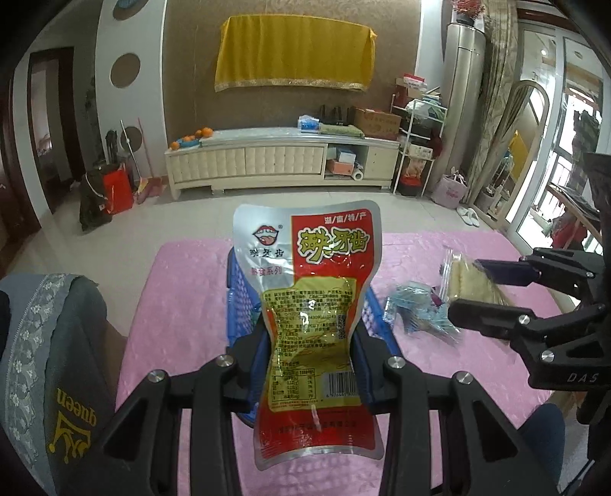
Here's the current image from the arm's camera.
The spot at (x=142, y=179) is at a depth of 4.7 ft.
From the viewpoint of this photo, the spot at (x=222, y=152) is 4.3 ft away.
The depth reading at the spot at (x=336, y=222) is 0.4 ft.
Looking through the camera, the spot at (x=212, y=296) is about 1.3 ft away.
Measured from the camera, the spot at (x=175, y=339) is 1.0 ft away.
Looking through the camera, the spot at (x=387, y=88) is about 4.8 ft away.
